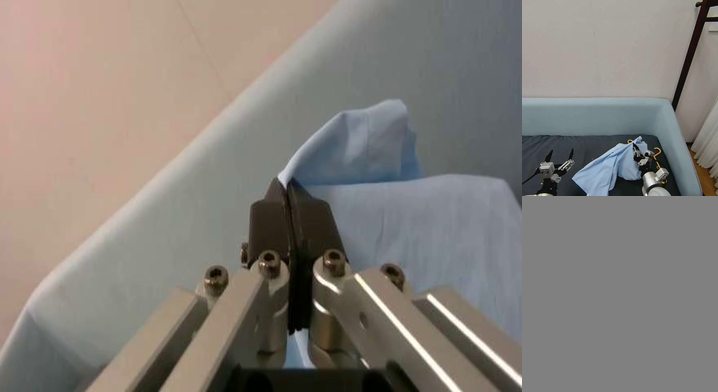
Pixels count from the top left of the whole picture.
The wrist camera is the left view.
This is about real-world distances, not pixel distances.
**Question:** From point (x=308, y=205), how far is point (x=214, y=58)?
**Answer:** ~57.9 centimetres

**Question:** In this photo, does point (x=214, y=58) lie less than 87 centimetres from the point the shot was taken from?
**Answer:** yep

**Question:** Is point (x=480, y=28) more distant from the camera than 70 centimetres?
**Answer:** nope

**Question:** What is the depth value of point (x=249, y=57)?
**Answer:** 60.9 centimetres.

